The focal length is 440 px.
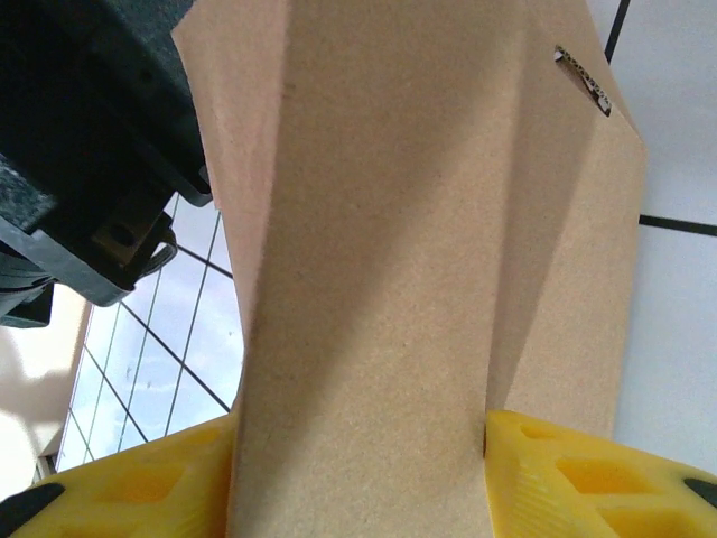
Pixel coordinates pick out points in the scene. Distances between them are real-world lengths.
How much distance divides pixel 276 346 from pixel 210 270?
0.358 meters

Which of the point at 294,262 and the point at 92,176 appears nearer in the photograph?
the point at 294,262

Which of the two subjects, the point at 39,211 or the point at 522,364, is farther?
the point at 522,364

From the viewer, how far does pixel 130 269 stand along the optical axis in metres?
0.102

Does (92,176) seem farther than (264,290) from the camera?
Yes

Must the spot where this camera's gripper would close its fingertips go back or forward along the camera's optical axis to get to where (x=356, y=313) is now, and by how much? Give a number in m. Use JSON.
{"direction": "back", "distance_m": 0.018}

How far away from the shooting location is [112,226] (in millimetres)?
105

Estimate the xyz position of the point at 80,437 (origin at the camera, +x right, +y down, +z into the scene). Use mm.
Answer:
(-383, 226, 603)

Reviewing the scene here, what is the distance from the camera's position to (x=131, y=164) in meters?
0.109

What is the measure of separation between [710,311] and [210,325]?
35.0cm

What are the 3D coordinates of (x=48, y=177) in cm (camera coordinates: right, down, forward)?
(-6.5, -2.0, 9.2)

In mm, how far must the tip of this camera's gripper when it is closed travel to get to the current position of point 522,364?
48

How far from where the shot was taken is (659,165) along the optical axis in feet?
0.550

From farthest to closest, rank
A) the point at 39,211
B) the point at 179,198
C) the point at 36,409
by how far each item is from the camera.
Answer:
the point at 36,409 > the point at 179,198 > the point at 39,211

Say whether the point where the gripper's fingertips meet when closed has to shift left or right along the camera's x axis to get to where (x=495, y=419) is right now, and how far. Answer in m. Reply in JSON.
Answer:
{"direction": "right", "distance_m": 0.024}

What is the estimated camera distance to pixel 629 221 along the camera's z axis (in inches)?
6.43

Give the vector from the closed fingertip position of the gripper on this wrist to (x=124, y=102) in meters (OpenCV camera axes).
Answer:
(-0.057, -0.075, 0.011)

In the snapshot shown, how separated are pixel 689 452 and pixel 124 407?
0.528 metres

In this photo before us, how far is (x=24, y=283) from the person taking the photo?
0.141 metres

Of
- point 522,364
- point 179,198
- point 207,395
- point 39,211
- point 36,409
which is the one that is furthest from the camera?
point 36,409

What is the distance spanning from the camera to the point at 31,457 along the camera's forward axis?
2.383 feet

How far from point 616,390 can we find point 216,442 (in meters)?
0.151

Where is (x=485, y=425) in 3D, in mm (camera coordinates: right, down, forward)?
(26, 31, 89)

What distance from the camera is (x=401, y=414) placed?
80mm

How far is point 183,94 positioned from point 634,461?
11.6 cm

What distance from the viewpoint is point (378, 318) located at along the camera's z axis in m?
0.077

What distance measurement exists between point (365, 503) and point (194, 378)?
0.361 metres
